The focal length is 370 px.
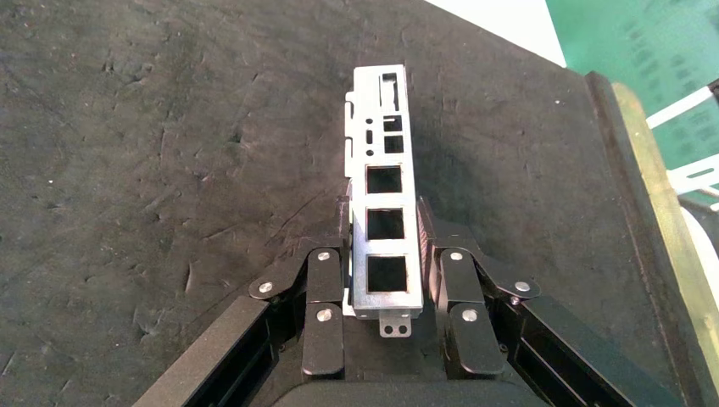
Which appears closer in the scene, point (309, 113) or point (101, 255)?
point (101, 255)

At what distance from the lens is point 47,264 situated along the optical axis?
5.37 inches

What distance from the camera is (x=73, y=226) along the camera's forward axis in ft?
0.470

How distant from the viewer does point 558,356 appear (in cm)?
8.8

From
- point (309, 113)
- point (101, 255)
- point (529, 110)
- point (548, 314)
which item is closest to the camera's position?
point (548, 314)

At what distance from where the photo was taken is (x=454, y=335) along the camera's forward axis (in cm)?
8.6

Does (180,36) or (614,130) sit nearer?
(180,36)

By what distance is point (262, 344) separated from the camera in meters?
0.096

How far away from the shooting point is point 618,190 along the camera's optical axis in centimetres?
30.2

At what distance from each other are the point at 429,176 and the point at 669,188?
25.0 centimetres

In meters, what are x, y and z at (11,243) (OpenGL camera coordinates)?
(-0.128, -0.013, -0.134)

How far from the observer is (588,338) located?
8.6 cm

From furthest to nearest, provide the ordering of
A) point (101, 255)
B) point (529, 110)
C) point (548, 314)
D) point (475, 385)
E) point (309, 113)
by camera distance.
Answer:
point (529, 110) > point (309, 113) > point (101, 255) > point (548, 314) > point (475, 385)

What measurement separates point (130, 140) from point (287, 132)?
7.3 cm

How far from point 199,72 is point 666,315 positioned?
346 mm

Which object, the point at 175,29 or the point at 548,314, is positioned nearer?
the point at 548,314

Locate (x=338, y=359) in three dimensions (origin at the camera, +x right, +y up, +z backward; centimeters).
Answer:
(-0.5, -3.3, -7.9)

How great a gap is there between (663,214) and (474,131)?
0.192 meters

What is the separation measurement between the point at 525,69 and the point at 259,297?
11.76 inches

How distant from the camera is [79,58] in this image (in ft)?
0.535

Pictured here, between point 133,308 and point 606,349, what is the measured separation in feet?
0.513

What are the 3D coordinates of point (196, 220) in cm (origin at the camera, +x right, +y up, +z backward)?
(-7.2, -0.6, -16.2)

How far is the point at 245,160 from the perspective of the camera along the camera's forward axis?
182mm
